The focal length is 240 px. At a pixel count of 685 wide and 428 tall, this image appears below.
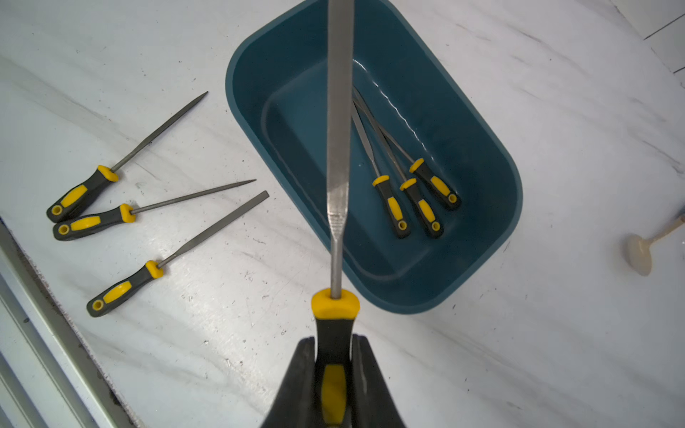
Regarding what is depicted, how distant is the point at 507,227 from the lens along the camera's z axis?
0.19 m

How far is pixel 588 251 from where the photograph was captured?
26.8 centimetres

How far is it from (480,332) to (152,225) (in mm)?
337

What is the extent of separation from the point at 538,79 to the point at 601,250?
20.1 centimetres

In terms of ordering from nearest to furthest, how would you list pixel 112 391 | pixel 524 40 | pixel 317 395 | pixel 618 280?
pixel 317 395 → pixel 112 391 → pixel 618 280 → pixel 524 40

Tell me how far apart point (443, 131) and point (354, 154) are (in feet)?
0.30

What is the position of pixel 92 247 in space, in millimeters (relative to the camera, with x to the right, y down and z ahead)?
(-221, 28, 219)

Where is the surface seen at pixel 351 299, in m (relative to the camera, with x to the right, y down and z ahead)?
(0.005, 0.026, 0.079)

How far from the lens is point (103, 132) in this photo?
0.23 m

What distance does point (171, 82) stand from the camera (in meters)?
0.25

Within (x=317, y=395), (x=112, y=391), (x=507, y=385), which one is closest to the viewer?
(x=317, y=395)

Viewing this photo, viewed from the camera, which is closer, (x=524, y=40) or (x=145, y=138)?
(x=145, y=138)

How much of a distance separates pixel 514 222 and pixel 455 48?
0.708ft

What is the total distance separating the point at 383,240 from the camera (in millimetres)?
243

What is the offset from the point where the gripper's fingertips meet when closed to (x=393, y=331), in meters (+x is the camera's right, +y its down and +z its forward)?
(0.057, 0.056, 0.140)

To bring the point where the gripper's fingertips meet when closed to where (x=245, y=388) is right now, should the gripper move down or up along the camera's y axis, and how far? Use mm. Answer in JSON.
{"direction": "down", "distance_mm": 95}

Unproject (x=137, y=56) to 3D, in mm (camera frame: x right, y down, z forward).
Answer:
(-203, -152, 246)

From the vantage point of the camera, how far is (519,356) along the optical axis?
24.4 centimetres

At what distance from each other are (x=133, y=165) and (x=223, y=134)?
0.289ft

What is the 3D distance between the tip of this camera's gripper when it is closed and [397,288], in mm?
140

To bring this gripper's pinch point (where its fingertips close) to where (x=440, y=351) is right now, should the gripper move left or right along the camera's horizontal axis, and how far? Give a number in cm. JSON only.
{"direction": "right", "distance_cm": 10.4}

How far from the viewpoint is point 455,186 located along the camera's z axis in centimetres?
25.5

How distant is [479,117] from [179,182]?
27.9 centimetres

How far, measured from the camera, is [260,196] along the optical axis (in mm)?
239

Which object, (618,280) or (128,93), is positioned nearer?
(128,93)

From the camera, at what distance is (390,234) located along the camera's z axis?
244 mm

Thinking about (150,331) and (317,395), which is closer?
(317,395)
